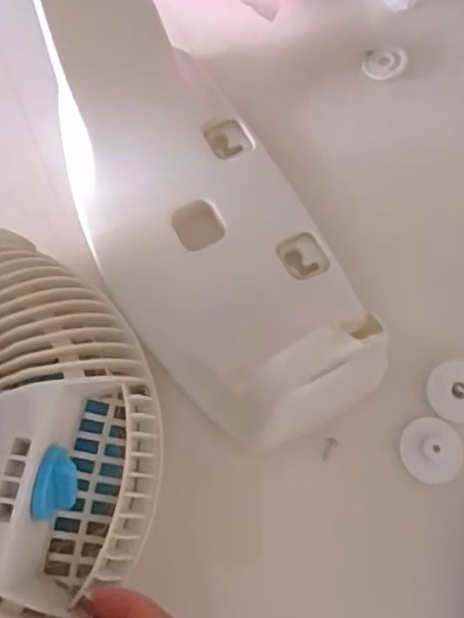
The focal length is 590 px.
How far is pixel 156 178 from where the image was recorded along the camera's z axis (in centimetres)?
37.9

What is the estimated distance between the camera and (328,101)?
1.402ft

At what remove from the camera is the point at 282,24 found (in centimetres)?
44.8

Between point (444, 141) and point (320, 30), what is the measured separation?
128 mm

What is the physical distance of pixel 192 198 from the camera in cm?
37.9

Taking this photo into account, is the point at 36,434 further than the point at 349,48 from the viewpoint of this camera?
No

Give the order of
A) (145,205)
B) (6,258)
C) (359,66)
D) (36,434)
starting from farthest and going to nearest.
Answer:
(359,66) > (145,205) > (6,258) > (36,434)

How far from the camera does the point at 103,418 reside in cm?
29.3

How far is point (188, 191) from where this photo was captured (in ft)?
1.247

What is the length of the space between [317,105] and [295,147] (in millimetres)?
36

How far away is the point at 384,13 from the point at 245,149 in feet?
0.529

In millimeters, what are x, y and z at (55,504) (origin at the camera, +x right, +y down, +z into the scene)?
(-71, 77, 247)

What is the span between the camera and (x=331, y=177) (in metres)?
0.435

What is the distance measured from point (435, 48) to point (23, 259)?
34.7 centimetres

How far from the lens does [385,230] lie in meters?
0.444

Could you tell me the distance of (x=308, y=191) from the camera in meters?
0.440

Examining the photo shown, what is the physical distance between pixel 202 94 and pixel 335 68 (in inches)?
4.26

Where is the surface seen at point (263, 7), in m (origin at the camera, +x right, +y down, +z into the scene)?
(0.021, -0.207, 0.386)

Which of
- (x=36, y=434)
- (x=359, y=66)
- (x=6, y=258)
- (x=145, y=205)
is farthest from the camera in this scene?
(x=359, y=66)

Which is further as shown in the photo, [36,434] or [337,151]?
[337,151]

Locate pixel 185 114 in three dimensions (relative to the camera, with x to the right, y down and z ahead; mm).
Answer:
(-32, -134, 392)

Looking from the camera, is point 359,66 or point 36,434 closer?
point 36,434

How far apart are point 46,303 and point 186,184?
0.123m
